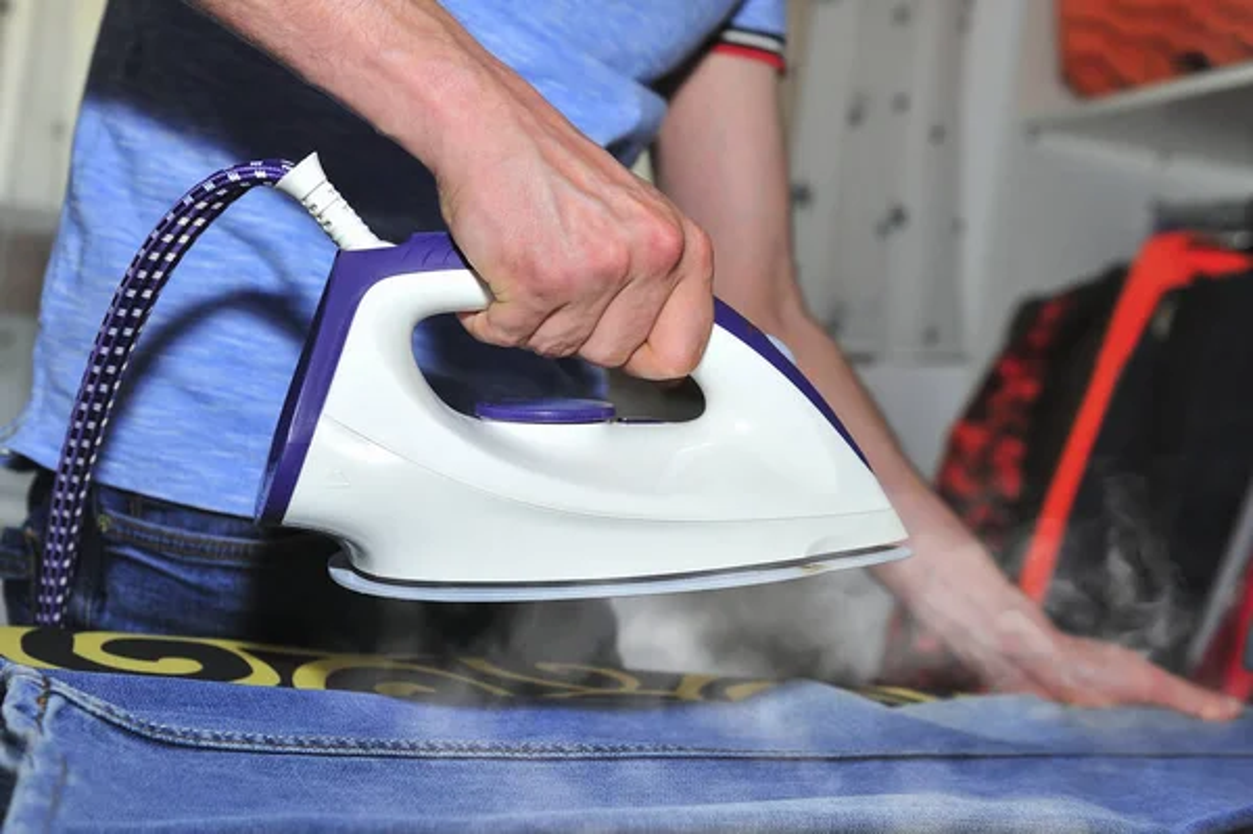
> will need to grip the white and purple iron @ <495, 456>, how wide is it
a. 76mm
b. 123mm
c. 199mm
b.
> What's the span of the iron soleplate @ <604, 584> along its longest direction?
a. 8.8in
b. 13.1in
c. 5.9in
a.
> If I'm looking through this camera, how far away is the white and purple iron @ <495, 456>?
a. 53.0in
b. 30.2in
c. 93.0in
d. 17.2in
b.
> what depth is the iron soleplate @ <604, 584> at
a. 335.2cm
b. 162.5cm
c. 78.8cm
c.
